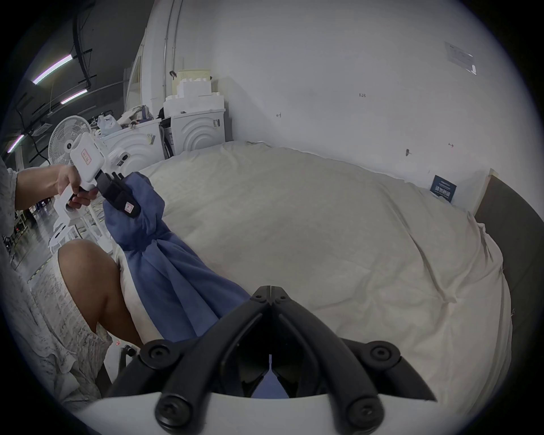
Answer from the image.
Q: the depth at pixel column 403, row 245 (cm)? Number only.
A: 30.8
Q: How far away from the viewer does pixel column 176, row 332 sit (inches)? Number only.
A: 6.7
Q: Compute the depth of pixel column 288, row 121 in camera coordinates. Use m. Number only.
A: 1.104
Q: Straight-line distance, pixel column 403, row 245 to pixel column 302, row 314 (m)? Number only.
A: 0.391
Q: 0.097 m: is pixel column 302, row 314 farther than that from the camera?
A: No
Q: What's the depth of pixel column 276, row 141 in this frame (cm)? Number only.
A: 126.5
